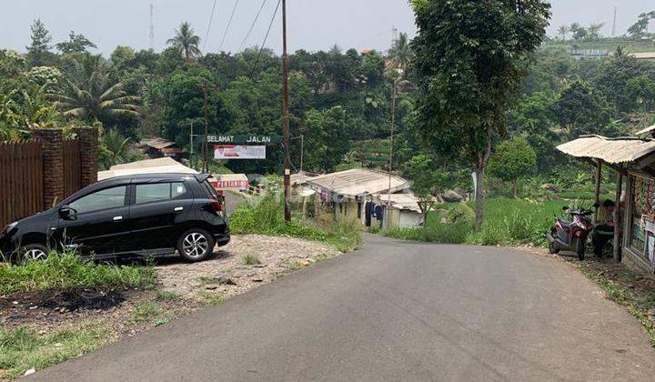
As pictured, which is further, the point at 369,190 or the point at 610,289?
the point at 369,190

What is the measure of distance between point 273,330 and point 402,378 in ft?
6.59

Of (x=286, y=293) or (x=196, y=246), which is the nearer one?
(x=286, y=293)

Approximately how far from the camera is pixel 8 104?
2558 cm

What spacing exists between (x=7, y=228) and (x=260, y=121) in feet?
161

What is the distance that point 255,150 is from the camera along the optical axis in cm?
5212

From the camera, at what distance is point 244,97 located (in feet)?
197

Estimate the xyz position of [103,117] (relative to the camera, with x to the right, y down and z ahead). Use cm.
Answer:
(-1901, -621, 5222)

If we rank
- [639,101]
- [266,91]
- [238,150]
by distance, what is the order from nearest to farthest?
[238,150]
[266,91]
[639,101]

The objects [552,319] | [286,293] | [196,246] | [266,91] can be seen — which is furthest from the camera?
[266,91]

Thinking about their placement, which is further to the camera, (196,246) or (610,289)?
(196,246)

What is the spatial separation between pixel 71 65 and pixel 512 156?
55756 mm

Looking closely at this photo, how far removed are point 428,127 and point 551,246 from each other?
9.40 meters

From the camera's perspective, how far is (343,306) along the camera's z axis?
8.16 m

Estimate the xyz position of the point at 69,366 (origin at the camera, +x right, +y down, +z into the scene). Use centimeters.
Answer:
(-244, 166, 582)

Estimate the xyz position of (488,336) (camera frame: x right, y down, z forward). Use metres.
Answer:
(1.76, 1.59, 6.76)

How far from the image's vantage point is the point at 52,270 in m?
8.94

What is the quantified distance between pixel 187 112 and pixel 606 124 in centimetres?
4299

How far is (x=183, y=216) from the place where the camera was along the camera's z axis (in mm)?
11477

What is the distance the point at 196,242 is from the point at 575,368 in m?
7.58

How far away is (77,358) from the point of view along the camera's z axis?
605 centimetres

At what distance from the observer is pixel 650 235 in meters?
11.1

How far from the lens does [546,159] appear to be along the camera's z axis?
62375 millimetres
